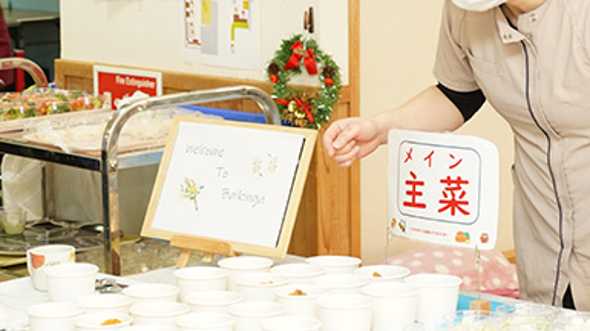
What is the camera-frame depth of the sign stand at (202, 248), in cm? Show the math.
Edges: (175, 264), (239, 253)
Physical size across the view ≈ 15.0 cm
Size in the image = √((239 - 175)² + (264 - 253)²) = 65 px
Focal length ≈ 1200 px
Depth = focal length · physical size / size in the image = 1200 · 15.0 / 65 = 276.9 cm
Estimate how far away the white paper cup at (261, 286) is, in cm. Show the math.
Edges: (234, 284), (288, 284)
Physical size across the view ≈ 10.7 cm
Size in the image = 288 - 234 = 54 px
Depth = focal length · physical size / size in the image = 1200 · 10.7 / 54 = 237.8 cm
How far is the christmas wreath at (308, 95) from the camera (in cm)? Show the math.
Edges: (305, 34), (305, 127)
Physical size across the view ≈ 31.7 cm
Size in the image = 127 - 34 = 93 px
Depth = focal length · physical size / size in the image = 1200 · 31.7 / 93 = 409.0 cm
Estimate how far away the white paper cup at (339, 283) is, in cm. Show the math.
Edges: (313, 282), (366, 281)
Physical size across the view ≈ 10.5 cm
Size in the image = √((366 - 313)² + (282 - 281)²) = 53 px
Depth = focal length · physical size / size in the image = 1200 · 10.5 / 53 = 237.7 cm
